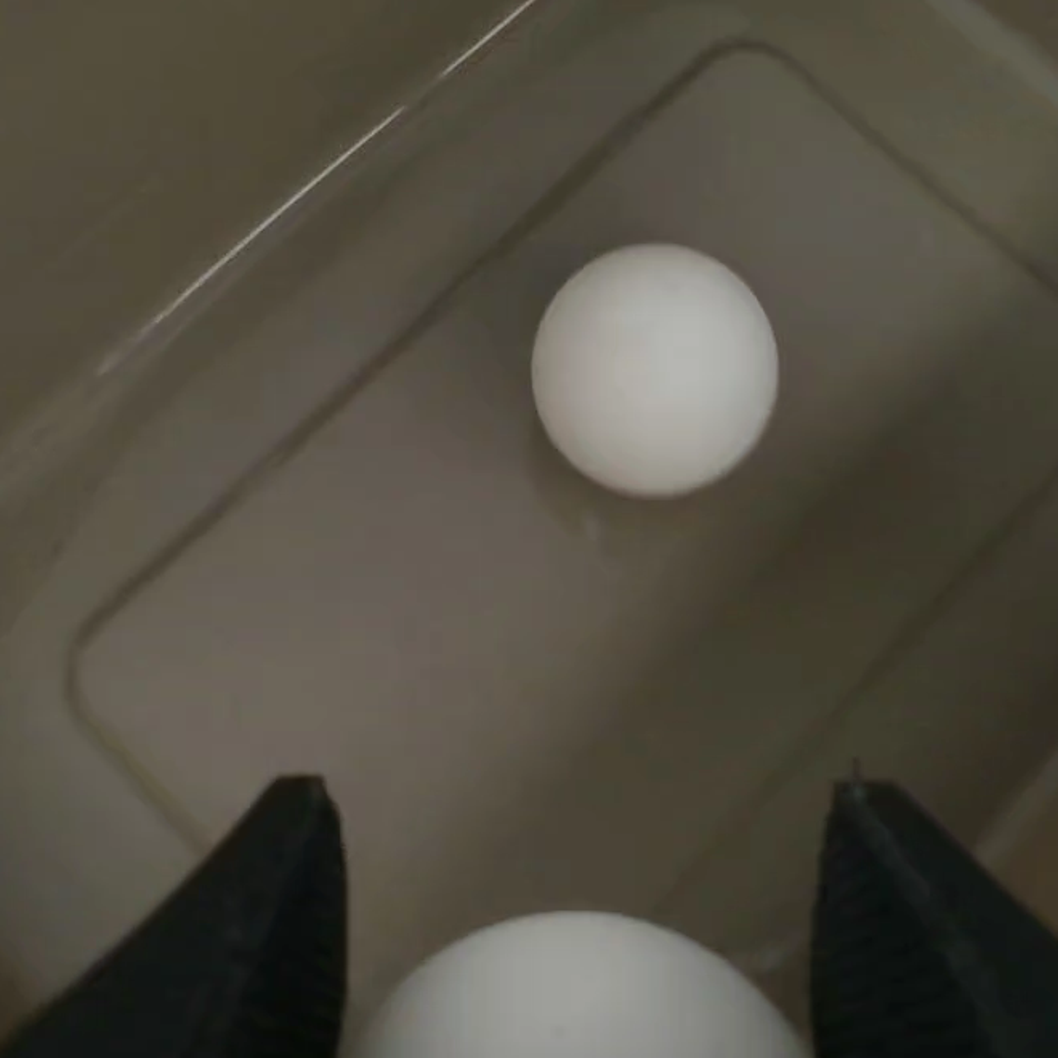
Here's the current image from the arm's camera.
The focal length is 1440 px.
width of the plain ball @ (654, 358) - 0.042 m
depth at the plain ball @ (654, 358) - 0.235 m
